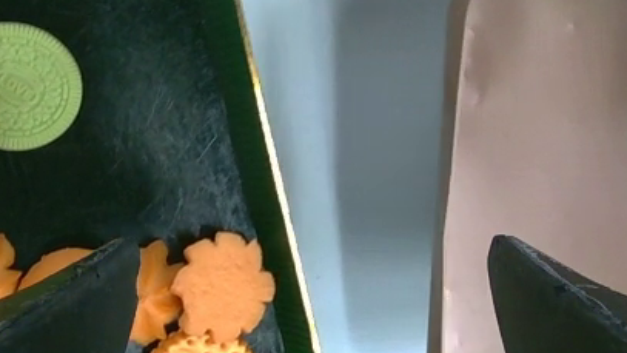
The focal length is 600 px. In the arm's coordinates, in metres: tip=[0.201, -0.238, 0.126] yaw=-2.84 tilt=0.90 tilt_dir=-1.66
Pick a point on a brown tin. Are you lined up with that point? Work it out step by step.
Brown tin: at (583, 144)
Going straight down, the gripper lands at: (197, 206)
Error right in the image ~ 0.156 m
Error up in the image ~ 0.024 m
Image right, in the arm's axes = (cos(yaw), sin(yaw)) = (cos(-2.84), sin(-2.84)) = (-0.955, -0.297)
Image up, in the arm's axes = (-sin(yaw), cos(yaw)) = (0.297, -0.955)
Move = error right * image right + error up * image up = 0.156 * (-0.955, -0.297) + 0.024 * (0.297, -0.955) = (-0.142, -0.069) m
Target = tip + move = (0.201, -0.238) + (-0.142, -0.069) = (0.059, -0.307) m
Length of the move = sqrt((-0.142)**2 + (-0.069)**2) = 0.158 m
Lined up (within 0.02 m)? 0.158 >= 0.02, so no
